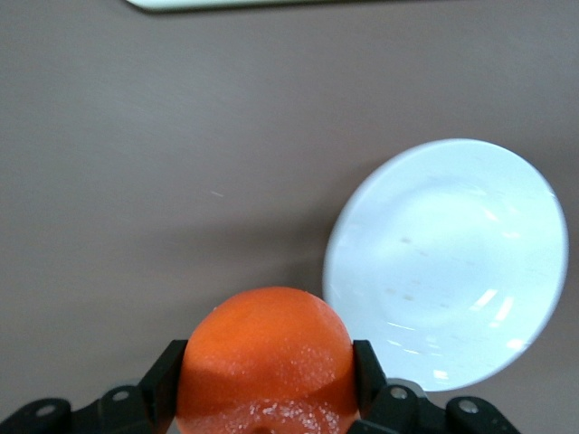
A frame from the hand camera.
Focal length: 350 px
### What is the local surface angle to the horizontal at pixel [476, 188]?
28 degrees

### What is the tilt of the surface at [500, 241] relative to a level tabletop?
16 degrees

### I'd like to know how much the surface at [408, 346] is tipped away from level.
12 degrees

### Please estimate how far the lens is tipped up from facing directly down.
12 degrees

